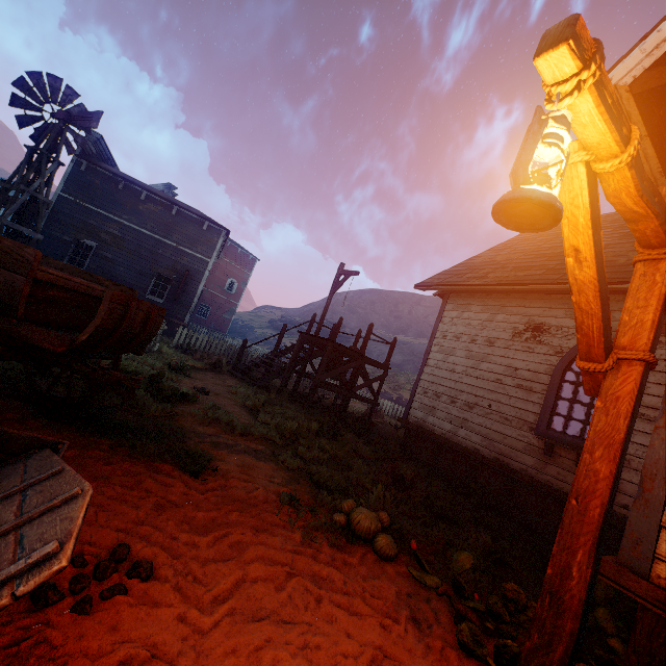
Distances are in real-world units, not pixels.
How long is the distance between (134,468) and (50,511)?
203 centimetres

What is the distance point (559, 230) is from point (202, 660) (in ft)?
46.6

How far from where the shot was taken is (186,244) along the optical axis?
63.5 ft

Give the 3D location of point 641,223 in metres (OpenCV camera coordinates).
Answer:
(1.69, -0.60, 1.83)

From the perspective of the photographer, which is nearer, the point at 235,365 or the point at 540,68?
the point at 540,68

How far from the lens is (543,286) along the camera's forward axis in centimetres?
725

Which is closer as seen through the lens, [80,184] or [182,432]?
[182,432]

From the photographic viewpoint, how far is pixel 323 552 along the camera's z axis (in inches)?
119

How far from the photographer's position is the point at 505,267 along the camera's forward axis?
9219mm

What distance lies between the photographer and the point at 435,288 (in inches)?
386

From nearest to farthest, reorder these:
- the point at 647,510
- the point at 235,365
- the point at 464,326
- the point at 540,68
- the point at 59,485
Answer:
the point at 540,68 < the point at 59,485 < the point at 647,510 < the point at 464,326 < the point at 235,365

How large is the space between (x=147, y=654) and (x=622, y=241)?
11.2 meters

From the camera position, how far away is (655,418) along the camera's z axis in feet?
18.1

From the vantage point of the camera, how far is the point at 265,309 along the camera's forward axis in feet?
252

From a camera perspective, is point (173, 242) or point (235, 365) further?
point (173, 242)

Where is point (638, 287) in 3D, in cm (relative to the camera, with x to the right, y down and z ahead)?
(185, -27, 201)

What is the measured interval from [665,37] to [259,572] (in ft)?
17.7

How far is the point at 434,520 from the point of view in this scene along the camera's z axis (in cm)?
480

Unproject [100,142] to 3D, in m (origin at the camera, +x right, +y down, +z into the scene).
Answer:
(-12.77, -10.48, 18.28)

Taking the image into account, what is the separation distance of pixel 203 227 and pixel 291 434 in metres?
16.8

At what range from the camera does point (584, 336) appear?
1.95 metres

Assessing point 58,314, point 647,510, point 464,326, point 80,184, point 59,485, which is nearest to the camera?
point 59,485

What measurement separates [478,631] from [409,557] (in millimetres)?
1325
